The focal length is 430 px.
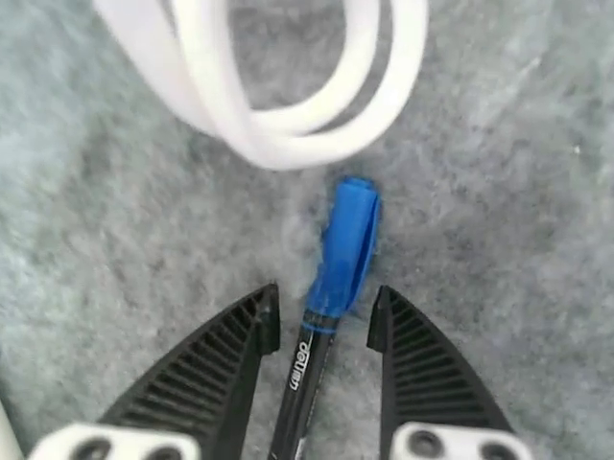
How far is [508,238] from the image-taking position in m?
0.128

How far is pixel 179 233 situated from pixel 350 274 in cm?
5.7

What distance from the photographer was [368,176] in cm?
13.1

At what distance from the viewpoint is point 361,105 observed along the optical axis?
13.0 cm

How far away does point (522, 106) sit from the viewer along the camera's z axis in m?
0.124

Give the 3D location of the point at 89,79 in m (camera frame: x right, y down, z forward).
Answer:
(-0.072, -0.049, 0.139)

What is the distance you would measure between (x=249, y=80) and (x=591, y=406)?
0.143m

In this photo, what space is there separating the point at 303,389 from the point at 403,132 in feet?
0.277

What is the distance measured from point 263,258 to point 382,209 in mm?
41

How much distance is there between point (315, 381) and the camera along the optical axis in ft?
0.443

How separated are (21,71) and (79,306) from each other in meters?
0.080

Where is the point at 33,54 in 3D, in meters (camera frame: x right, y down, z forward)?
(-0.092, -0.058, 0.141)

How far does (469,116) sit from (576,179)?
0.035 m

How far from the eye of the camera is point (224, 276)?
0.140 metres

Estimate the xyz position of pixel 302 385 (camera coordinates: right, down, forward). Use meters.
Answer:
(-0.004, 0.048, 0.134)

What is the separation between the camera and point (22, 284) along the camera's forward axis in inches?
5.89

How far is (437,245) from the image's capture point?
5.16 inches

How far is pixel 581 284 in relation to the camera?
0.127m
